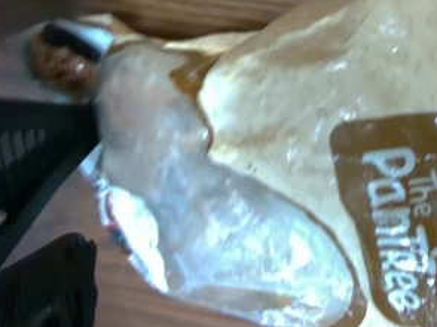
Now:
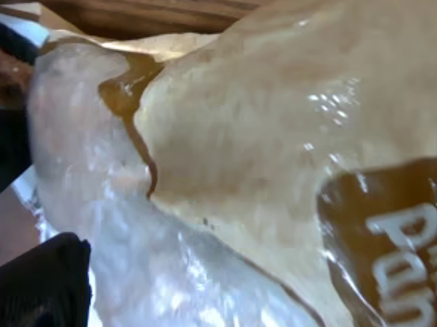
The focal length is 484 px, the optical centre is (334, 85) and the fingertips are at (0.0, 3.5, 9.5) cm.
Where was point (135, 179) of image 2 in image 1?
[196, 140]
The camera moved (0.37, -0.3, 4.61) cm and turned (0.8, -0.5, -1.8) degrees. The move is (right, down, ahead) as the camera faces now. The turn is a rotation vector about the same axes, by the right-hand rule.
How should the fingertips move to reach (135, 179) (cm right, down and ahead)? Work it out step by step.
Same point in image 1: (196, 140)
Lens distortion: small
With the camera's turn undone = (196, 140) rotated by (-0.8, 0.5, 1.8) degrees = (199, 142)
Parallax in x = 199 − 135 = 64 px
Pixels from centre = 199 − 334 = -135 px
Depth = (focal length × move right − pixels from centre × move ahead) / parallax = (484 × 0.37 − (-135) × 4.61) / 64 = (179.08 − (-622.35)) / 64 = 801.43 / 64 = 12.5 cm
Right of the camera = (x − centre x) × depth / focal length = (135 − 334) × 12.5 / 484 = -5.1 cm
Down from the camera = (y − centre y) × depth / focal length = (179 − 85) × 12.5 / 484 = 2.4 cm
Offset = (right, down, depth) − fingertips = (-5.1, 2.4, 12.5) − (0.0, 3.5, 9.5) = (-5.1, -1.1, 3.0) cm
Between the fingers? no
